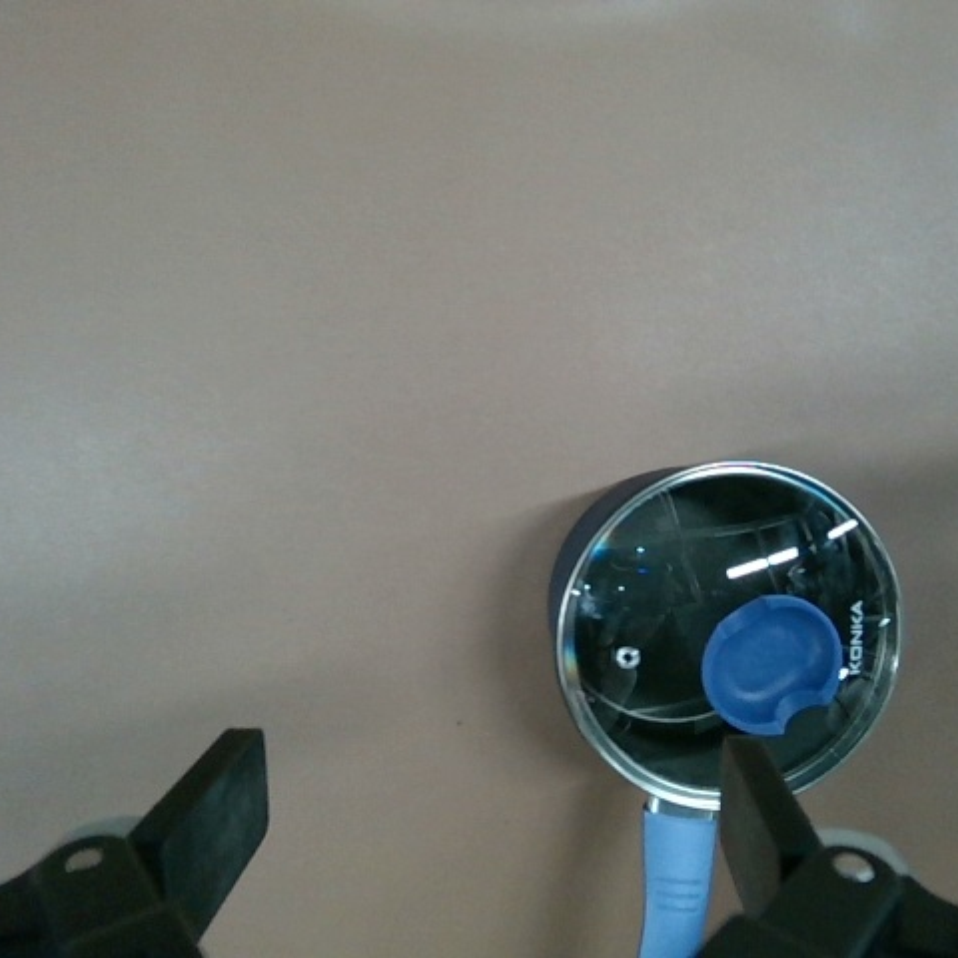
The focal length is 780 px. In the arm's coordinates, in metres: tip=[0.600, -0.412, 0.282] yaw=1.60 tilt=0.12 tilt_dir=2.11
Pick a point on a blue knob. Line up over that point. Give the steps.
Blue knob: at (773, 657)
Where the gripper would land: (473, 581)
Offset right in the image ≈ 0.127 m
Offset up in the image ≈ -0.019 m
Image right, in the arm's axes = (cos(yaw), sin(yaw)) = (cos(1.60), sin(1.60)) = (-0.029, 1.000)
Image up, in the arm's axes = (-sin(yaw), cos(yaw)) = (-1.000, -0.029)
Move = offset right × image right + offset up × image up = 0.127 × (-0.029, 1.000) + (-0.019) × (-1.000, -0.029) = (0.015, 0.128) m
Goal = tip + move = (0.600, -0.412) + (0.015, 0.128) = (0.615, -0.284) m
Length of the move = √(0.015² + 0.128²) = 0.129 m
Lined up already (within 0.02 m)? 0.129 ≥ 0.02, so no
